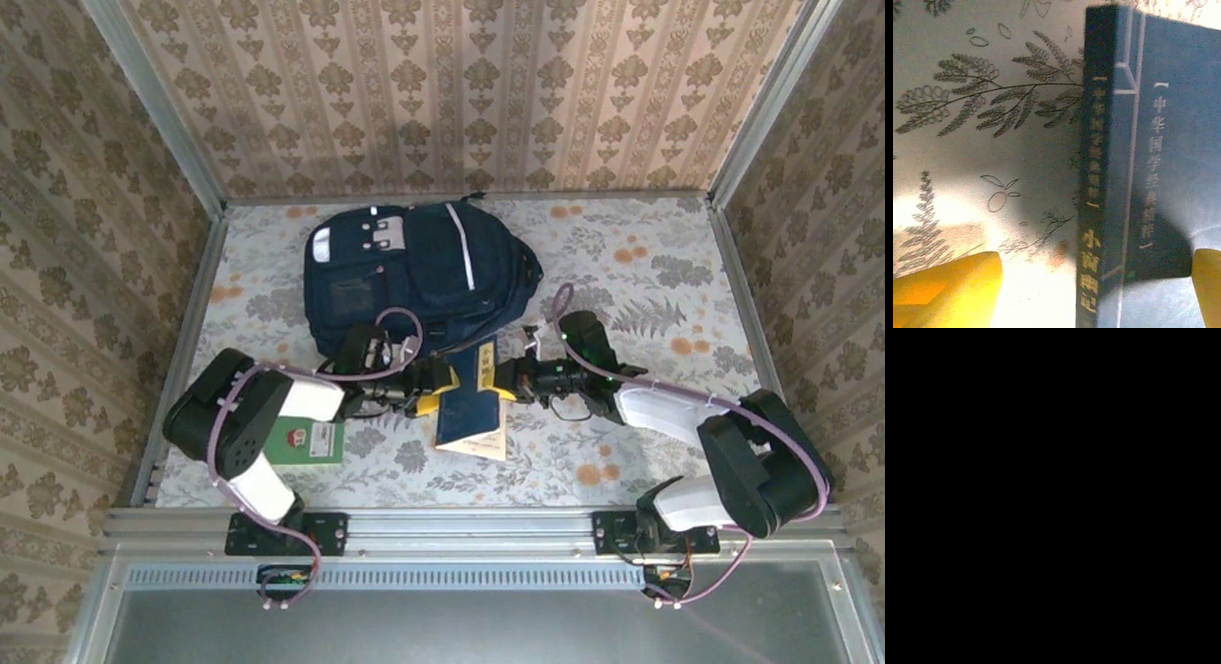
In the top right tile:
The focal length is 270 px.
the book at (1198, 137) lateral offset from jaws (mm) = right: 31
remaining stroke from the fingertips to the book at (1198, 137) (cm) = 0.7
